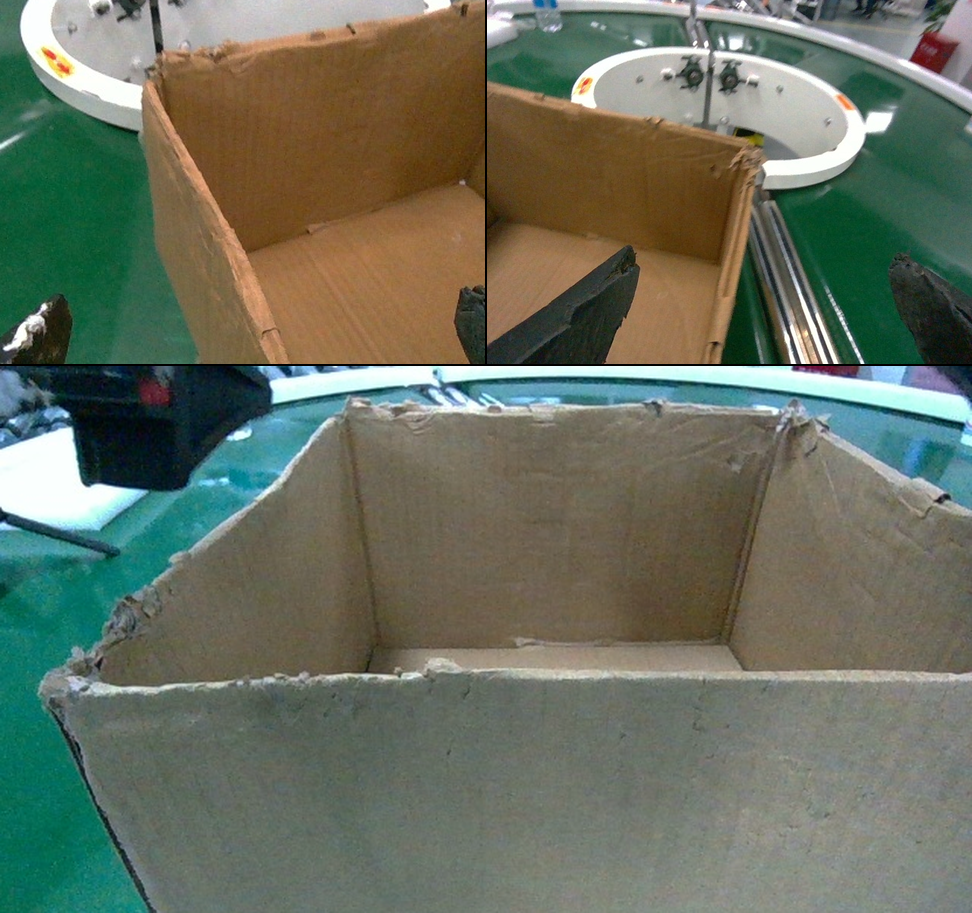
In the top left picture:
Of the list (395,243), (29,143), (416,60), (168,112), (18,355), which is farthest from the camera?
(29,143)

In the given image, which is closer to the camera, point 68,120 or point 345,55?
point 345,55

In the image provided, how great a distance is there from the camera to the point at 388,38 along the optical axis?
32.3cm

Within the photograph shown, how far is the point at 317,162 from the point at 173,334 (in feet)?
0.57

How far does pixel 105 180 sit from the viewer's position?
1.564 feet

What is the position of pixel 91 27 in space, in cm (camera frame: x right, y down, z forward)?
(-25.9, -26.5, 80.9)

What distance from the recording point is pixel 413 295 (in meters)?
0.39

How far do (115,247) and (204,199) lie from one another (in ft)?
0.80

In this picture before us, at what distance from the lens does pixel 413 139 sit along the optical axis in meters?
0.41

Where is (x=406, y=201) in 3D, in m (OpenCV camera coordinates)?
(0.160, 0.019, 0.464)

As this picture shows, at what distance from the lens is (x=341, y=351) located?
348 millimetres

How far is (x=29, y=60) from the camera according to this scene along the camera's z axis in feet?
2.11

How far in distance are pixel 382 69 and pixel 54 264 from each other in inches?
12.21

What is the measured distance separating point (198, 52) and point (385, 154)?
20.2 centimetres

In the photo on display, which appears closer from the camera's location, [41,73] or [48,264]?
[48,264]

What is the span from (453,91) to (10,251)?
0.40 m

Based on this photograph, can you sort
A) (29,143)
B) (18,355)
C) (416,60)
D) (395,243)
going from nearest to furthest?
(18,355), (416,60), (395,243), (29,143)

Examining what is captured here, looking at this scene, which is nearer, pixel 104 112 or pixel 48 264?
pixel 48 264

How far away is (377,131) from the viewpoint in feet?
1.25

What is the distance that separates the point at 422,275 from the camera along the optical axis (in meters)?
0.40

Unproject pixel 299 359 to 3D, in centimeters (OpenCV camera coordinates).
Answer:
(4.2, 13.1, 34.1)

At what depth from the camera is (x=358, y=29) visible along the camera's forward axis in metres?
0.31

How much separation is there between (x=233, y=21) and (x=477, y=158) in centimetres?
63.1
